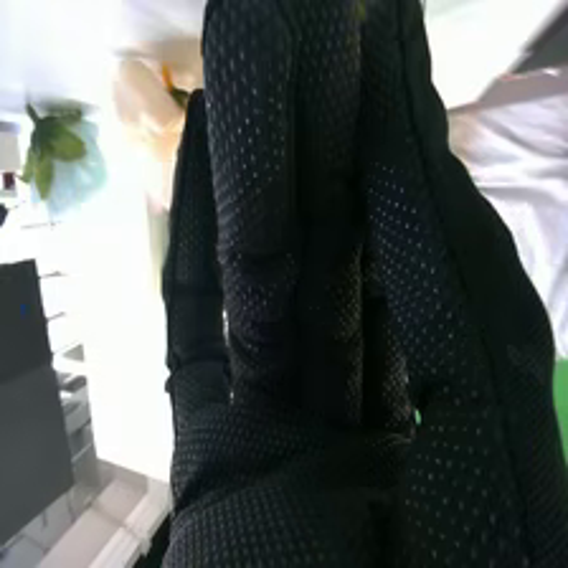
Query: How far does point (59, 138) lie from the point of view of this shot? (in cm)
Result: It's 16.7 cm away.
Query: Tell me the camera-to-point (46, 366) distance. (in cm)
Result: Maybe 82.1 cm.
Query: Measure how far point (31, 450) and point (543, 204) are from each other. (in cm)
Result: roughly 130.6 cm
